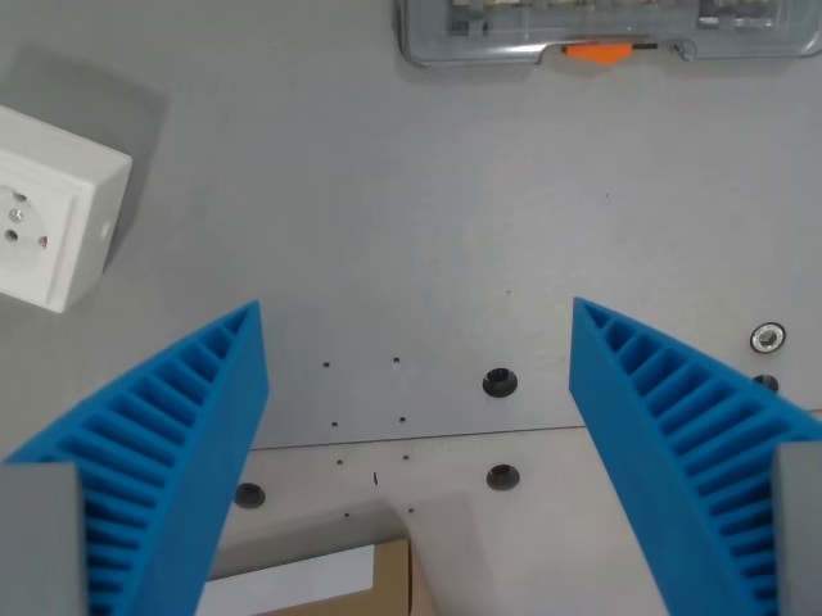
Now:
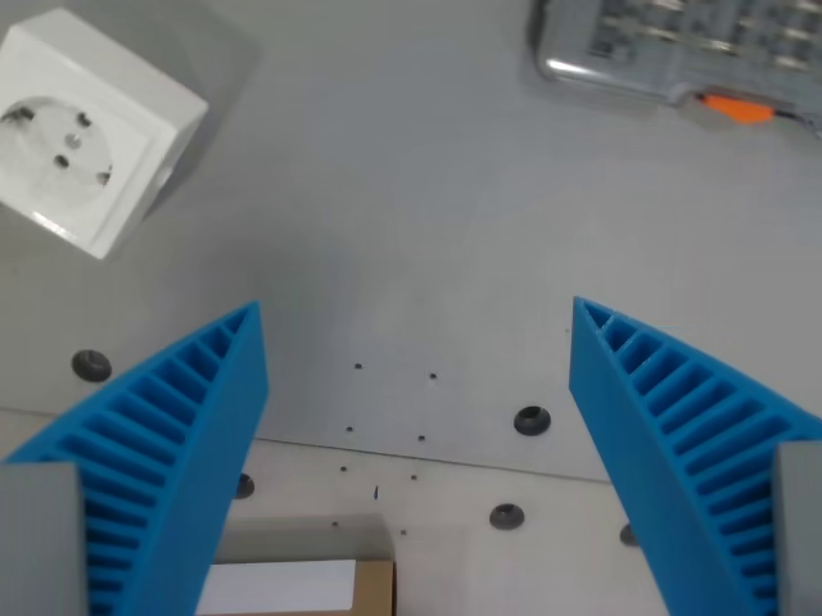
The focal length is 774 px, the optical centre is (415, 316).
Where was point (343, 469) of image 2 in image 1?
[339, 462]
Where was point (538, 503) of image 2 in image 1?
[529, 459]
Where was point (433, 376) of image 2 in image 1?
[396, 360]
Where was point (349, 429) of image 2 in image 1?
[334, 424]
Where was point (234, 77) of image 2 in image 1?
[147, 129]
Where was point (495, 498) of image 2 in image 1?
[488, 462]
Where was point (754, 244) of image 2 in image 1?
[659, 173]
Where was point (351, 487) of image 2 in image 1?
[350, 477]
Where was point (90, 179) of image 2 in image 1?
[35, 244]
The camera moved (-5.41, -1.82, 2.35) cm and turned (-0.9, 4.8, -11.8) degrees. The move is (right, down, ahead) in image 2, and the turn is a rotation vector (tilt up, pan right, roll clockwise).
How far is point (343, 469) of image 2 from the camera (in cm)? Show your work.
Same point in image 1: (339, 462)
Lens distortion: small
With the camera's turn undone = (339, 462) rotated by (0.9, -4.8, 11.8) degrees = (246, 426)
Disparity in x = 246 − 343 = -97 px
Pixels from centre = 246 − 415 = -169 px
Depth = (focal length × move right − pixels from centre × move ahead) ÷ disparity = (774 × (-5.41) − (-169) × 2.35) ÷ (-97) = (-4187.34 − (-397.15)) ÷ (-97) = -3790.19 ÷ (-97) = 39.1 cm
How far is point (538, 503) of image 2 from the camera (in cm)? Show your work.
Same point in image 1: (529, 459)
Lens distortion: small
With the camera's turn undone = (529, 459) rotated by (0.9, -4.8, 11.8) degrees = (434, 459)
Disparity in x = 434 − 538 = -104 px
Pixels from centre = 434 − 415 = 19 px
Depth = (focal length × move right − pixels from centre × move ahead) ÷ disparity = (774 × (-5.41) − 19 × 2.35) ÷ (-104) = (-4187.34 − 44.65) ÷ (-104) = -4231.99 ÷ (-104) = 40.7 cm
